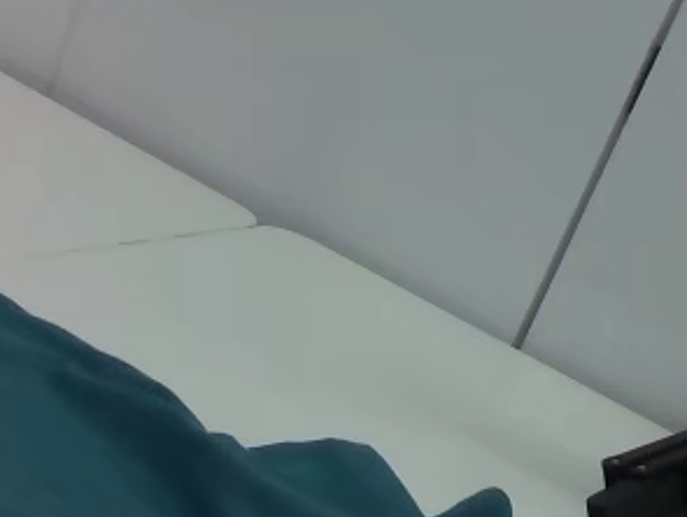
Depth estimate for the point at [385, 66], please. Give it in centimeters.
Roughly 92.1 cm.

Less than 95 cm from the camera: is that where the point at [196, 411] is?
Yep

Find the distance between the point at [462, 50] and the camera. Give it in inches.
It's 35.4 in away.

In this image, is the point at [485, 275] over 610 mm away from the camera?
Yep

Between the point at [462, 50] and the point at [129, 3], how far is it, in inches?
It's about 9.6 in.

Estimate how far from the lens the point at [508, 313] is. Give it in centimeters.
Roughly 90.5 cm from the viewpoint.

